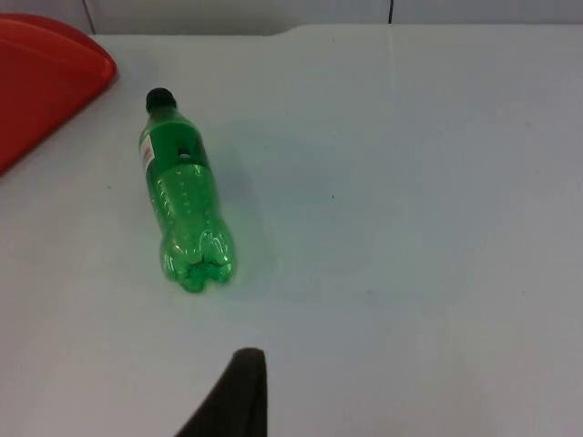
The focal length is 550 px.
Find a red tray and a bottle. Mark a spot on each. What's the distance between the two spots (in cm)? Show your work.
Red tray: at (53, 67), depth ≈ 67.1 cm
Bottle: at (197, 250), depth ≈ 43.1 cm
Difference in the image plane ≈ 30.0 cm
Depth difference = 67.1 − 43.1 = 24.0 cm
Total distance = √(difference in the image plane² + depth difference²) = √(30.0² + 24.0²) = 38.4 cm
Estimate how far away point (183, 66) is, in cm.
67.7
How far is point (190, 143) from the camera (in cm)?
49.8
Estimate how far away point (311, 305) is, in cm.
45.2
